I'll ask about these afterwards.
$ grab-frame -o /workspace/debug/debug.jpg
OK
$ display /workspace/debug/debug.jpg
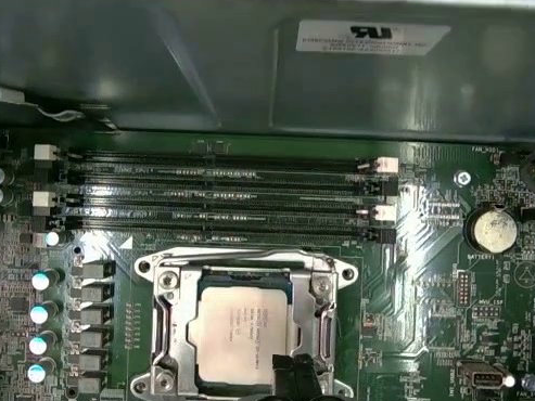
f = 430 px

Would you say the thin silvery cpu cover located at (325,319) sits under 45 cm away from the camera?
Yep

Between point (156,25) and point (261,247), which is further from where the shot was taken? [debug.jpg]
Point (261,247)

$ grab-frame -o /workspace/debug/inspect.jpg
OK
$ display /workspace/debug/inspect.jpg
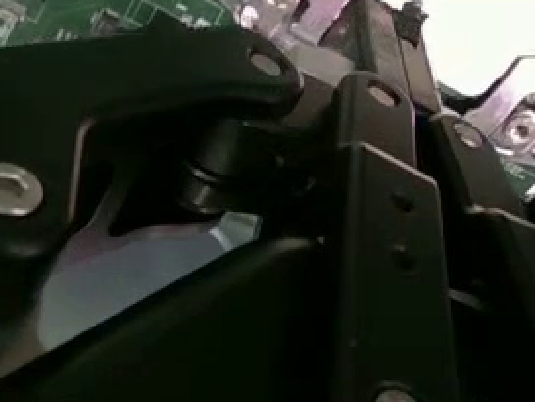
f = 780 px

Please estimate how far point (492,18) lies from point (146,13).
8.2 cm

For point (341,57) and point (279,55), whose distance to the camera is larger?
Point (341,57)

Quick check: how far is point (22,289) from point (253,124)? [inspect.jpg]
4.3 cm

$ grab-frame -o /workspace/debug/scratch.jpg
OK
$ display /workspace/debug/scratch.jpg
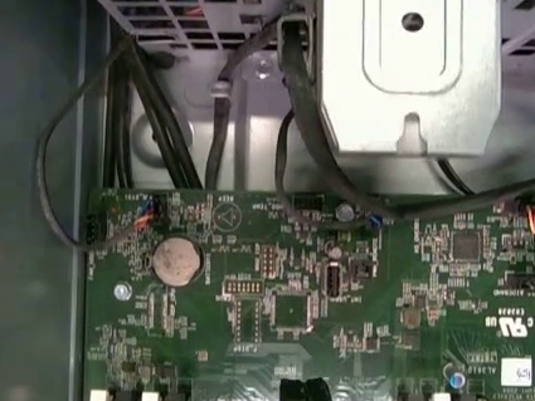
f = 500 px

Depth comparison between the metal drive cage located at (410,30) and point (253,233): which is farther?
Point (253,233)

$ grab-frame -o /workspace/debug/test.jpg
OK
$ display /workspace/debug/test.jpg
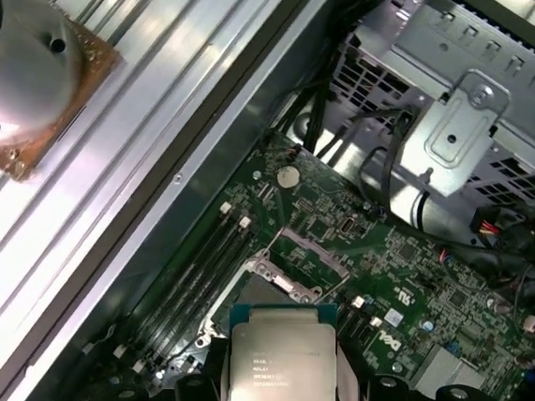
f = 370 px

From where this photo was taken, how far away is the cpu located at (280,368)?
14.5 cm

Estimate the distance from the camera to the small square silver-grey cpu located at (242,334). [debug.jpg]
19.0 cm

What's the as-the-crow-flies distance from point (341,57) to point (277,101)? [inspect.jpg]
3.2 cm

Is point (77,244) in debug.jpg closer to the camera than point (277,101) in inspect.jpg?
Nope

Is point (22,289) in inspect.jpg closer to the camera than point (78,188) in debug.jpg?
Yep

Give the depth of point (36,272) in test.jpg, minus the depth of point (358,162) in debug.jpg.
14.3 cm

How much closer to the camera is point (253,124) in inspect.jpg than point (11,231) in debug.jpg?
9.2 cm

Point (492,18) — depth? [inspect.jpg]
16.9 cm

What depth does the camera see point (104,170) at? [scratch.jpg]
22.9 cm

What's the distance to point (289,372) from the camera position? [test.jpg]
14.5 cm

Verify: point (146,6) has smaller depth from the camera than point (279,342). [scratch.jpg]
Yep

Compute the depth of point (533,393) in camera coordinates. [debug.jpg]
19.8 cm

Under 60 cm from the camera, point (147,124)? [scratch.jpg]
Yep

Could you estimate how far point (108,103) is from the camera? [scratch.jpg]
23.1 cm

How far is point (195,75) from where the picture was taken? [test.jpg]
35.9 cm

